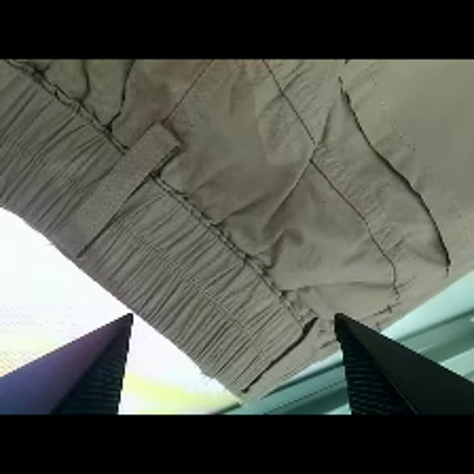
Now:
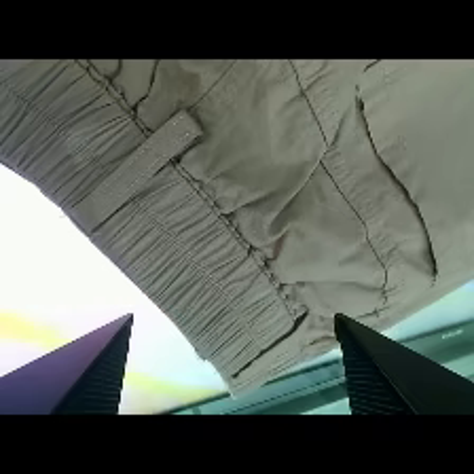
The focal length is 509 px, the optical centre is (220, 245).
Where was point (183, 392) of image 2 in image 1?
[201, 399]
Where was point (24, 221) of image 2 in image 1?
[16, 250]
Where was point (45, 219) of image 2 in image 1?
[36, 245]
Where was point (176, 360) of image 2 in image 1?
[190, 368]
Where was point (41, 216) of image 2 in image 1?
[32, 244]
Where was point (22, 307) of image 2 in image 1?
[27, 334]
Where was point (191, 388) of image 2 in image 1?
[209, 394]
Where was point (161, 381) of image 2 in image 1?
[178, 390]
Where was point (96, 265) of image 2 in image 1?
[94, 284]
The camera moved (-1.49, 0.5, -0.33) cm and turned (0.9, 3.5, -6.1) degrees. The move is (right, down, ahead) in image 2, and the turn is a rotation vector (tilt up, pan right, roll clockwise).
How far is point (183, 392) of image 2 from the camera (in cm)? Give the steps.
In image 1: (201, 399)
Lens distortion: small
Corrected for the turn = (201, 399) rotated by (-0.9, -3.5, 6.1) degrees = (153, 404)
Disparity in x = 153 - 183 = -30 px
Pixels from centre = 153 - 220 = -67 px
Depth = (focal length * move right - pixels from centre * move ahead) / disparity = (509 * (-1.49) - (-67) * (-0.33)) / (-30) = (-758.41 - 22.11) / (-30) = -780.52 / (-30) = 26.0 cm
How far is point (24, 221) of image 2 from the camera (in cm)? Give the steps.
In image 1: (16, 250)
Lens distortion: small
Corrected for the turn = (16, 250) rotated by (-0.9, -3.5, 6.1) degrees = (-21, 234)
Disparity in x = -21 - 24 = -45 px
Pixels from centre = -21 - 220 = -241 px
Depth = (focal length * move right - pixels from centre * move ahead) / disparity = (509 * (-1.49) - (-241) * (-0.33)) / (-45) = (-758.41 - 79.53) / (-45) = -837.94 / (-45) = 18.6 cm
